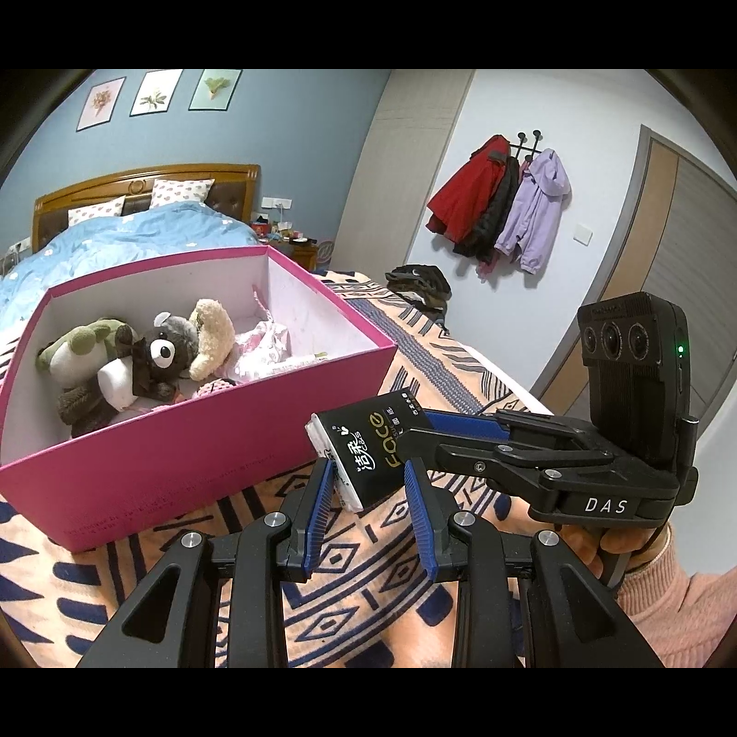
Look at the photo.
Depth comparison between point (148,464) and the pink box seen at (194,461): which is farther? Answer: The pink box seen at (194,461).
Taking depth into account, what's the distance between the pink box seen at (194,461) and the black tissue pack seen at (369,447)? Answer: 4.0 inches.
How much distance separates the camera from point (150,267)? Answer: 8.4 inches.
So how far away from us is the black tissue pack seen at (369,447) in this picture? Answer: 4.9 inches.
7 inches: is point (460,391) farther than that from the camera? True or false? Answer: True.
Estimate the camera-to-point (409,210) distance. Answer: 62.7 inches.
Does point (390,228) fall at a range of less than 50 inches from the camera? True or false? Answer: False.
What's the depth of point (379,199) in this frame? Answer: 68.6 inches.
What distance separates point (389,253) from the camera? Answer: 72.2 inches.
